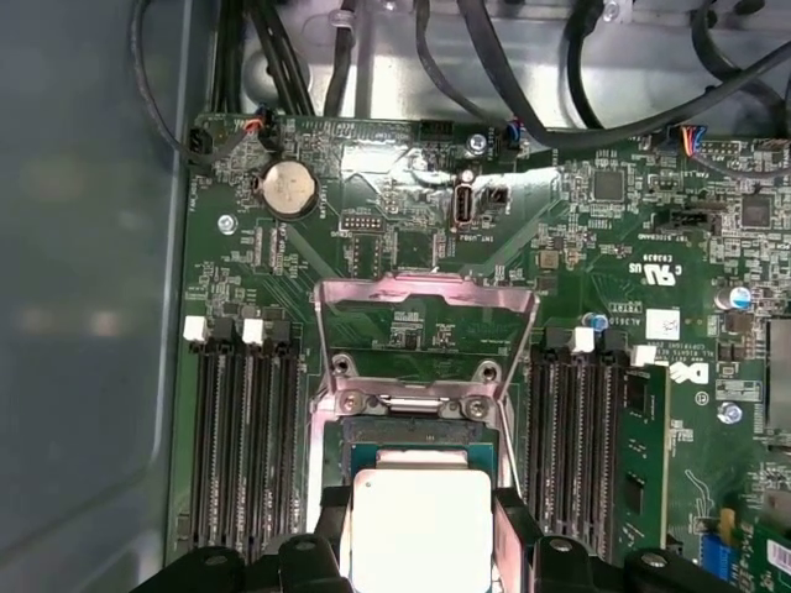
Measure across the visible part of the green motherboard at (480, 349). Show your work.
Real size ≈ 21.9 cm
Edge pixels: (184, 333), (782, 367)
Size in pixels = √((782 − 184)² + (367 − 333)²) = 599 px
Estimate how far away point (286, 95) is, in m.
0.20
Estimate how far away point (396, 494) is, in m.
0.15
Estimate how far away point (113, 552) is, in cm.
15.3
